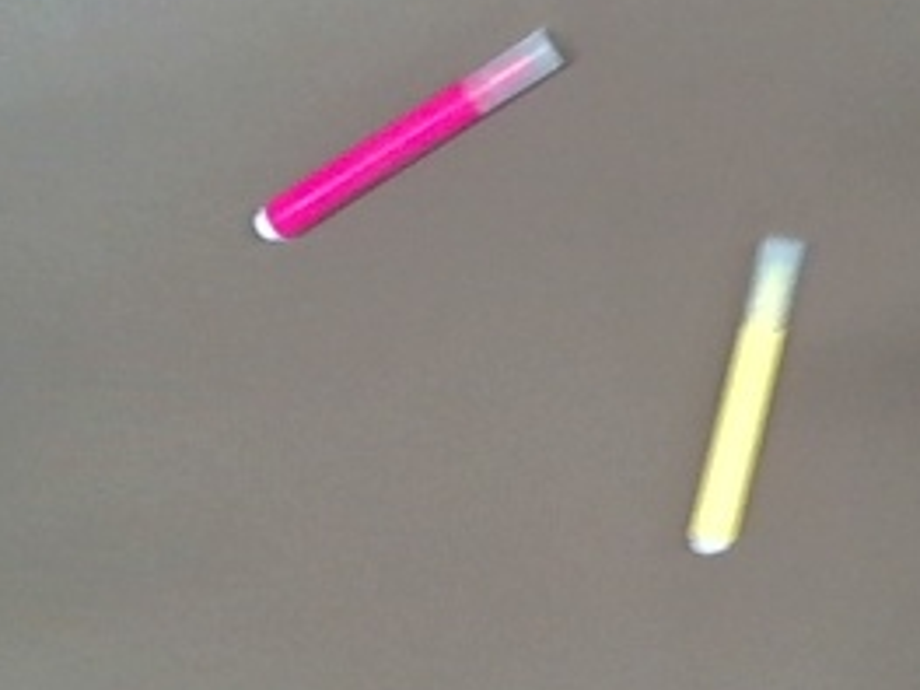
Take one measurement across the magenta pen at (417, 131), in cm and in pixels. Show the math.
Physical size ≈ 13.6 cm
Edge pixels: (257, 234), (553, 46)
Size in pixels = √((553 − 257)² + (234 − 46)²) = 351 px
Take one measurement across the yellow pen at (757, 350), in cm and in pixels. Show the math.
Physical size ≈ 13.2 cm
Edge pixels: (708, 550), (784, 241)
Size in pixels = √((784 − 708)² + (550 − 241)²) = 318 px
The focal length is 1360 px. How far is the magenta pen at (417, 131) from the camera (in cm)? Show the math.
Depth = focal length × physical size / size in pixels = 1360 × 13.6 / 351 = 52.7 cm
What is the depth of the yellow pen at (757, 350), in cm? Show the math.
Depth = focal length × physical size / size in pixels = 1360 × 13.2 / 318 = 56.5 cm
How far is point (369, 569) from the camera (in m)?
0.580
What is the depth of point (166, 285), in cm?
54.5
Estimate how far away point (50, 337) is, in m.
0.556
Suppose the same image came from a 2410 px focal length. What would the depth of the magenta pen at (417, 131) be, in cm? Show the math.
Depth = focal length × physical size / size in pixels = 2410 × 13.6 / 351 = 93.4 cm
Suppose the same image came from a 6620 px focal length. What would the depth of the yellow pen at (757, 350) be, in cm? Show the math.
Depth = focal length × physical size / size in pixels = 6620 × 13.2 / 318 = 274.8 cm
